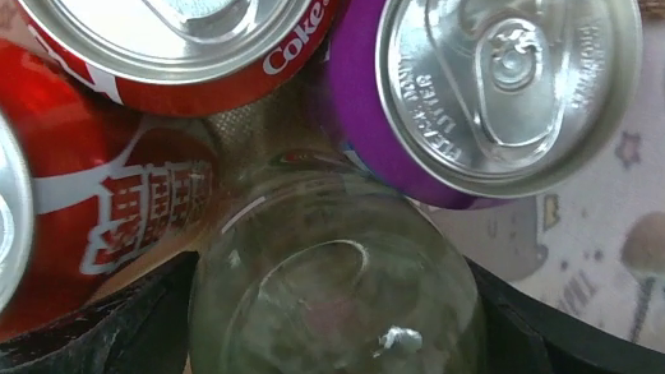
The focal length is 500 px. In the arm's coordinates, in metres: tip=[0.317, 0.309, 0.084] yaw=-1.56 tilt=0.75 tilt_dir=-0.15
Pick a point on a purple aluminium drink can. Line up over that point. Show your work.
Purple aluminium drink can: at (483, 55)
Going straight down, the gripper lands at: (321, 262)
Offset right in the image ≈ 0.023 m
Offset up in the image ≈ 0.054 m
Image right, in the arm's axes = (cos(yaw), sin(yaw)) = (cos(-1.56), sin(-1.56)) = (0.011, -1.000)
Image up, in the arm's axes = (-sin(yaw), cos(yaw)) = (1.000, 0.011)
Move = offset right × image right + offset up × image up = 0.023 × (0.011, -1.000) + 0.054 × (1.000, 0.011) = (0.054, -0.022) m
New position = tip + move = (0.317, 0.309) + (0.054, -0.022) = (0.371, 0.287) m
Distance to move = √(0.054² + (-0.022)²) = 0.058 m
Lined up already (within 0.02 m)? 0.058 ≥ 0.02, so no
